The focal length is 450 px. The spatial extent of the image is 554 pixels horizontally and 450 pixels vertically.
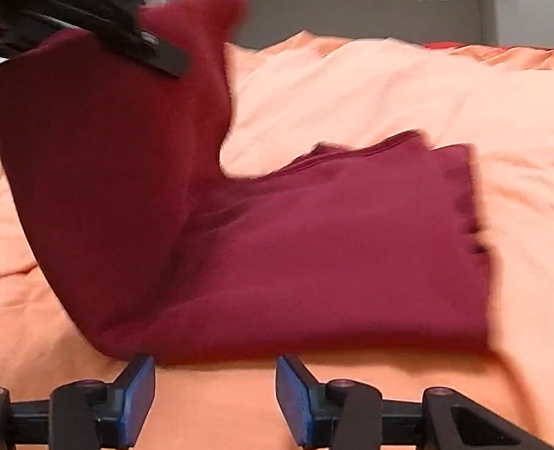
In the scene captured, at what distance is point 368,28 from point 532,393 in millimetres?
2224

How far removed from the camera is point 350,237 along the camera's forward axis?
27.9cm

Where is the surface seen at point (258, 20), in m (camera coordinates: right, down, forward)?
(-0.070, -1.088, 2.191)

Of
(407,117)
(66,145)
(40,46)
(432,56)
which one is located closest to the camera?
(40,46)

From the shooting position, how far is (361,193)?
333 millimetres

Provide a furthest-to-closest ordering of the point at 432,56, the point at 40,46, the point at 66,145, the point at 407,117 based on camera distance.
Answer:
the point at 432,56 > the point at 407,117 > the point at 66,145 > the point at 40,46

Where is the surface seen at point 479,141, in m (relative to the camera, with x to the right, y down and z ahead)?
(0.197, -0.081, 0.392)

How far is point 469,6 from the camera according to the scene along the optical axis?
185.8cm

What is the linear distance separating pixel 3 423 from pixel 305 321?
0.166m

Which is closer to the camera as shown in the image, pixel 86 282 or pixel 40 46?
pixel 40 46

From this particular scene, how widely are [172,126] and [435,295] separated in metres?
0.166

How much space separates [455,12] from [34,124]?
222.4 centimetres

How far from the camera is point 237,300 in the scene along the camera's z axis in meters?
0.238

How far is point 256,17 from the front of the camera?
2.185m

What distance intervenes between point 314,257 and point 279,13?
2.187 meters

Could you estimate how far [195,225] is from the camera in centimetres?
32.1

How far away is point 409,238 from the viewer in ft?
0.858

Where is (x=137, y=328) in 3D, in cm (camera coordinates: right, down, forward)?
(-8.2, 6.1, 24.8)

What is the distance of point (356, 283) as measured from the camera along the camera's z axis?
0.239 metres

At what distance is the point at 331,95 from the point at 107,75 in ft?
1.329

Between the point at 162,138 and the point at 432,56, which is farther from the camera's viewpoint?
the point at 432,56

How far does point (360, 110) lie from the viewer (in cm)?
51.9
